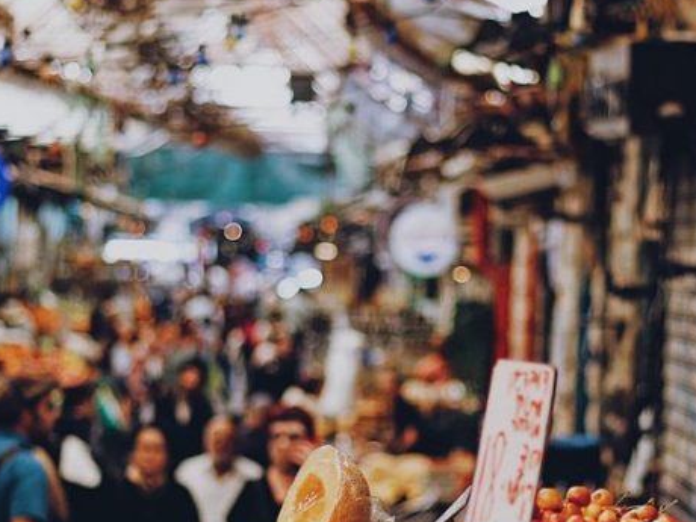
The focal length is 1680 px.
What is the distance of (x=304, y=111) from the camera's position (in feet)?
111

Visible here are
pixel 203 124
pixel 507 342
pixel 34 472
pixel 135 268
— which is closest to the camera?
pixel 34 472

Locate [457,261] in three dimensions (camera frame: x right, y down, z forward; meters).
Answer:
(1.50, 0.00, 22.95)

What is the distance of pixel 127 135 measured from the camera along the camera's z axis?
3467cm

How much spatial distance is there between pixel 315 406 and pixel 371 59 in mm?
5100

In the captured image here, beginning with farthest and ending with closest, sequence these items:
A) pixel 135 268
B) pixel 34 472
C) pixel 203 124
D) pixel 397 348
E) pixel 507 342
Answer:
pixel 135 268
pixel 203 124
pixel 397 348
pixel 507 342
pixel 34 472

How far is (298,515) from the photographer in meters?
4.64

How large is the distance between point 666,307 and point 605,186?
9.00 ft

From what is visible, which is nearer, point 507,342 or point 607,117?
point 607,117

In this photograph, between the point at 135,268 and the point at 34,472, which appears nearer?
the point at 34,472

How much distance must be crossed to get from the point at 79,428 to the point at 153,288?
120 feet

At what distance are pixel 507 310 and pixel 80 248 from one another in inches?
776

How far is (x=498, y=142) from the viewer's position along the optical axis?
560 inches

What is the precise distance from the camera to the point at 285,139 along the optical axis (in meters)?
44.8

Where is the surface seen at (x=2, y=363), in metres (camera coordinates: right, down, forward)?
(-3.59, 1.07, 17.57)

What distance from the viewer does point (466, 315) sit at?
19074 millimetres

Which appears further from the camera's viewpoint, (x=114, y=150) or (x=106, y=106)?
(x=114, y=150)

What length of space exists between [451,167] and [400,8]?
626 centimetres

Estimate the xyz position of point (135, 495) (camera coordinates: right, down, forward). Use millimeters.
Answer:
(-1094, 1208, 8647)

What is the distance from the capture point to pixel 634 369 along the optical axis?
35.9ft

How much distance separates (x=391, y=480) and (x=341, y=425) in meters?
4.52

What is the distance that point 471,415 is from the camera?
1471 centimetres

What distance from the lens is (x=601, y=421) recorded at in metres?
11.9
